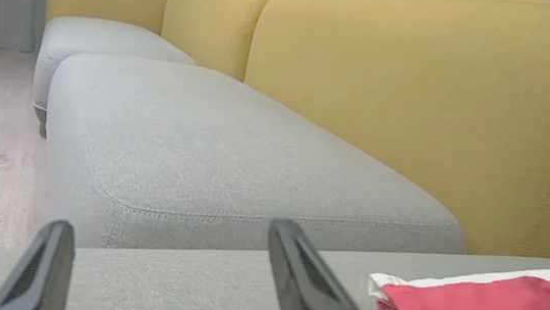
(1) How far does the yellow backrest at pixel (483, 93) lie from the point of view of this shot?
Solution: 86.1 cm.
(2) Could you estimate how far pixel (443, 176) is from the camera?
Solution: 89.9 cm.
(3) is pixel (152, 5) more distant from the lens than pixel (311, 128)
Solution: Yep.
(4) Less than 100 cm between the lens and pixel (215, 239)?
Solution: Yep.
